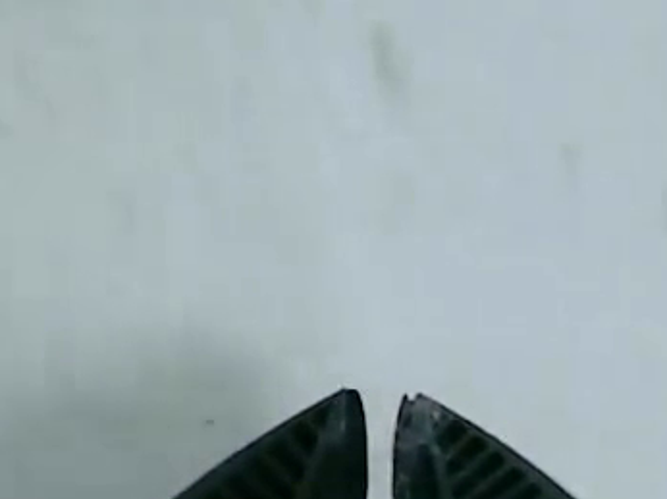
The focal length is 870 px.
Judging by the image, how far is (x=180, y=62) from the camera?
16.5 centimetres

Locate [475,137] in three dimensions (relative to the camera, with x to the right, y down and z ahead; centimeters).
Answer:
(2.8, -2.2, 17.1)

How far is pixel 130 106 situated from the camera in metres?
0.162

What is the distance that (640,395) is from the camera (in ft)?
0.550

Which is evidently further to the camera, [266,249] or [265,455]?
[266,249]

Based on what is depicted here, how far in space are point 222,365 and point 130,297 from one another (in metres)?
0.020

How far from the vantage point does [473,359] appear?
6.44 inches

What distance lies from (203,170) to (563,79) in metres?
0.074

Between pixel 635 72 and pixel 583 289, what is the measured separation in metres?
0.047

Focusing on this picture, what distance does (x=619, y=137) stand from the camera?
0.177 m

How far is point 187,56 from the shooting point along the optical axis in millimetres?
165

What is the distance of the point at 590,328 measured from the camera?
169 millimetres

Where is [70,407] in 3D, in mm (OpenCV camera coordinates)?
(-45, 27, 151)

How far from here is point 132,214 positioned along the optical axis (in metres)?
0.159

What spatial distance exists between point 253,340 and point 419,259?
0.114 feet

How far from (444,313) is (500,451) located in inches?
2.12

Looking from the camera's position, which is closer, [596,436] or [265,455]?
[265,455]

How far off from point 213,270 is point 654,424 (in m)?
0.091

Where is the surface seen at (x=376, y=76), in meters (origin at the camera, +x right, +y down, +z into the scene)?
(0.008, -0.033, 0.170)

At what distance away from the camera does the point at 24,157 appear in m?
0.158
